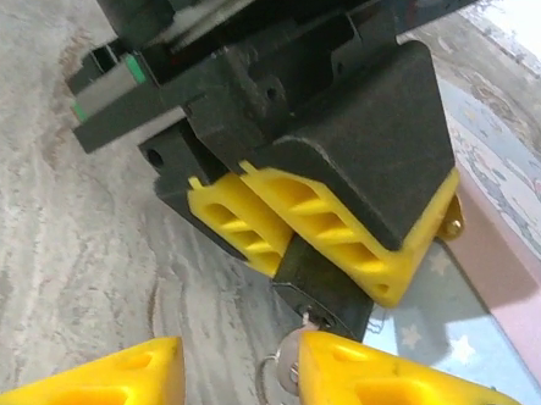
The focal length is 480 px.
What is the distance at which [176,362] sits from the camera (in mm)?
85

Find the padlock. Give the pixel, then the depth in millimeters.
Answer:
(323,303), 125 millimeters

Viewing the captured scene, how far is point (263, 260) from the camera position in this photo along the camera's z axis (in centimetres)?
14.2

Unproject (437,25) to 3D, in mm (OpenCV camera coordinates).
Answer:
(192, -205, 550)

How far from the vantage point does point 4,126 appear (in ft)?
0.73

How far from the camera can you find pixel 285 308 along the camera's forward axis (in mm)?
219

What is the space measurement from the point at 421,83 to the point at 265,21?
0.04 m

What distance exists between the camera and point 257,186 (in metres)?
0.11

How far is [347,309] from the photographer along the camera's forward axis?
130 millimetres

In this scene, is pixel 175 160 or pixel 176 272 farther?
pixel 176 272

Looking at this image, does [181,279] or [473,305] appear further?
[181,279]

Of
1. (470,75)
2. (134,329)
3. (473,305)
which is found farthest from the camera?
(470,75)

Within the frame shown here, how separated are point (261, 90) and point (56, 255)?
0.460ft

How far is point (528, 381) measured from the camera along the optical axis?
0.422 feet

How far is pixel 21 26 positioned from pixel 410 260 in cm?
27.3

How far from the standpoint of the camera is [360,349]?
0.08 m

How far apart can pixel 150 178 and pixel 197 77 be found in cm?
15.4

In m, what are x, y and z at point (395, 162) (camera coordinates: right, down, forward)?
(0.027, -0.009, 0.107)

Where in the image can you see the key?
(279, 377)
